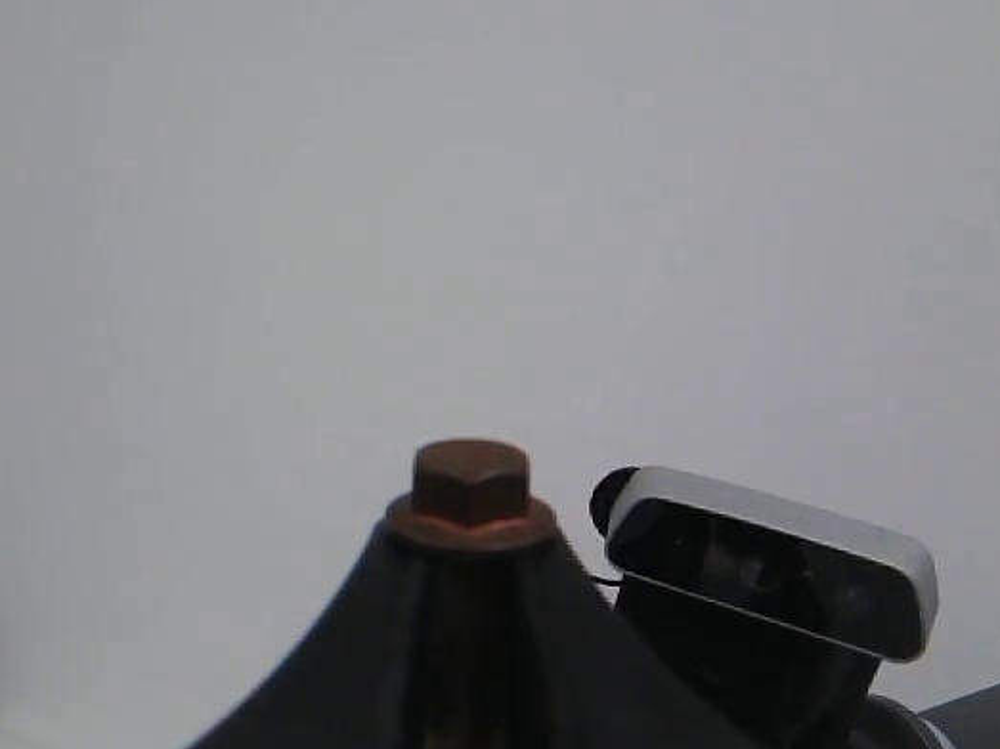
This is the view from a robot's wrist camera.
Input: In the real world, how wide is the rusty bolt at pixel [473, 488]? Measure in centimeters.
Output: 1.4 centimeters wide.
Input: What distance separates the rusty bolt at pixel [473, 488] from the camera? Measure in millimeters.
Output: I'd say 108 millimeters.
